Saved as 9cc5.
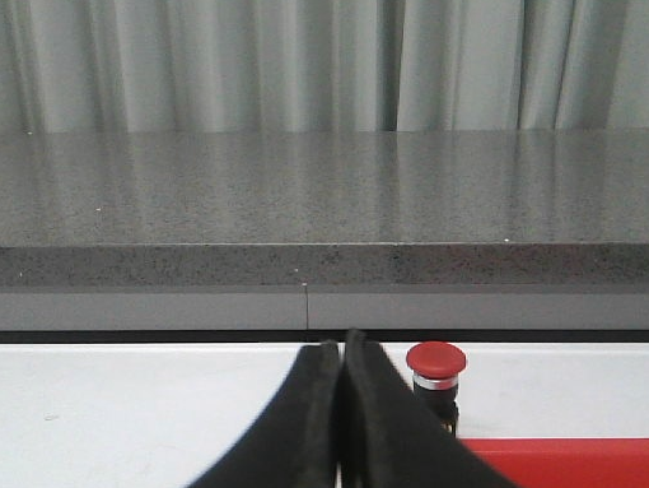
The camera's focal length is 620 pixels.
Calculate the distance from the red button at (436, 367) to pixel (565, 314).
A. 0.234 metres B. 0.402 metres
A
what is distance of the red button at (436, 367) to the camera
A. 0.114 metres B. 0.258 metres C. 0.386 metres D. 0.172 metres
C
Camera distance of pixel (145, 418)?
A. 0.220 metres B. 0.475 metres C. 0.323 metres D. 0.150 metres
B
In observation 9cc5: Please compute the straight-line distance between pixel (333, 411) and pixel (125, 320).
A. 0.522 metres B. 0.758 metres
A
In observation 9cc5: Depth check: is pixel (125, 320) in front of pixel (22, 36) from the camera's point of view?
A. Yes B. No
A
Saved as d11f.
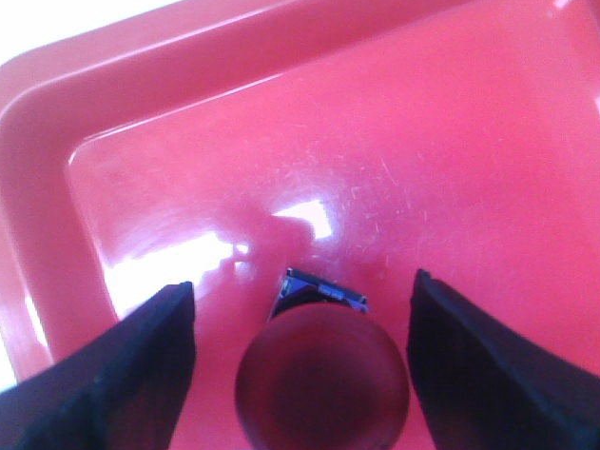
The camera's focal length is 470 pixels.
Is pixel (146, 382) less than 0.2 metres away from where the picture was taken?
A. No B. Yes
B
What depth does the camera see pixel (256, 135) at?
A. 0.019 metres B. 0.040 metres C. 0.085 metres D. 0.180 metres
D
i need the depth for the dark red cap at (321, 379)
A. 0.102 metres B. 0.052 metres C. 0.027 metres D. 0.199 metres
A
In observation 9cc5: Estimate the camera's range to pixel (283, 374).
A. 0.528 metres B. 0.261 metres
A
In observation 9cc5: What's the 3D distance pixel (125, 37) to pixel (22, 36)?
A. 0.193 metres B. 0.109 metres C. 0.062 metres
A
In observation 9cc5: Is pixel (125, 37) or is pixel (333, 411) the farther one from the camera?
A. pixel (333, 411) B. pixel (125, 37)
B
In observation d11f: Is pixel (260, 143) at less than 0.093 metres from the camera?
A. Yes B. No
B
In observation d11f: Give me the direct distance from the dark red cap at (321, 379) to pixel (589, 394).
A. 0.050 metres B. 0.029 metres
A
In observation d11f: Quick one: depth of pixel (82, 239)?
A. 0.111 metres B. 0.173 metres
B
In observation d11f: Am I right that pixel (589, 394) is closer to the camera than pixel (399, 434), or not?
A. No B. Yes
B
